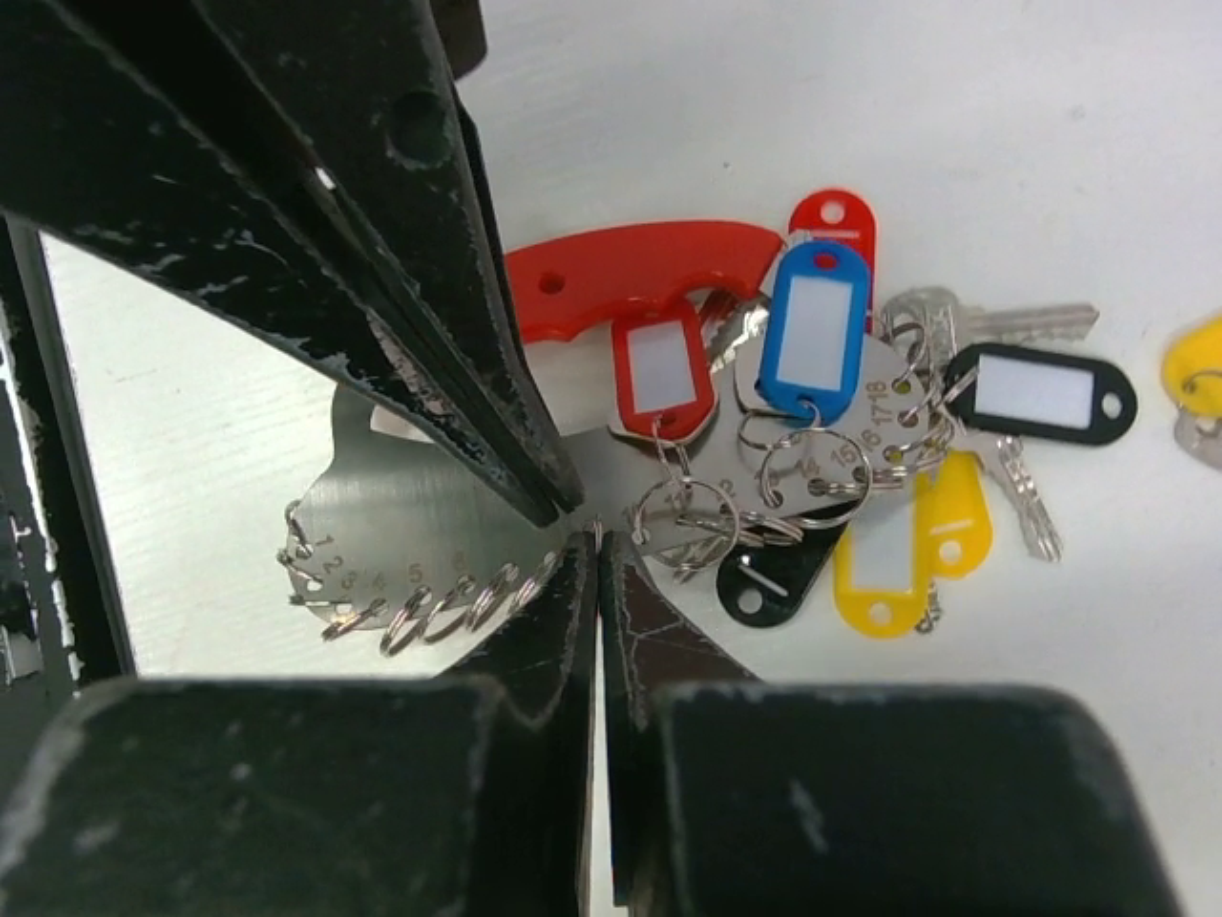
- With the camera at the origin and axes x right, y up, z forward, what are the coordinates of the black tag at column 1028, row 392 in meters?
= (0.103, 0.017, 0.182)
